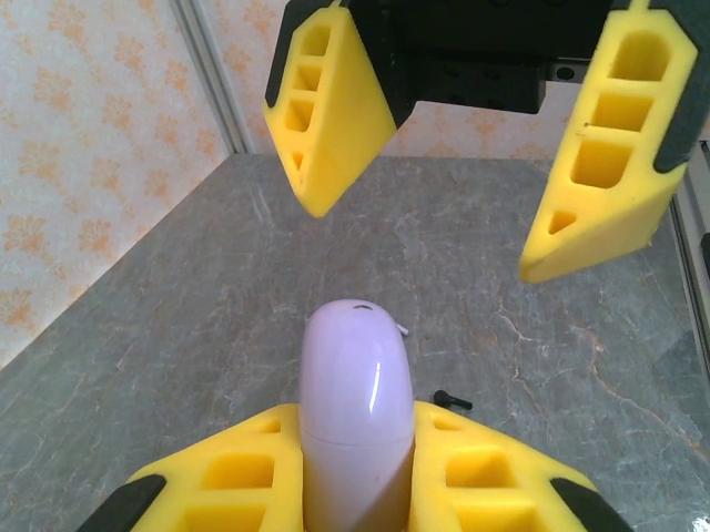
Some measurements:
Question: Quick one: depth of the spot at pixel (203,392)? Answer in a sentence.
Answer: The spot at pixel (203,392) sits about 17.1 inches away.

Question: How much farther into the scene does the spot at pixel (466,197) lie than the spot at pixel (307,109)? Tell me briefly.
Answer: Looks like 18.0 inches.

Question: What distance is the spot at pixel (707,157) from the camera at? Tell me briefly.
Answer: Approximately 22.3 inches.

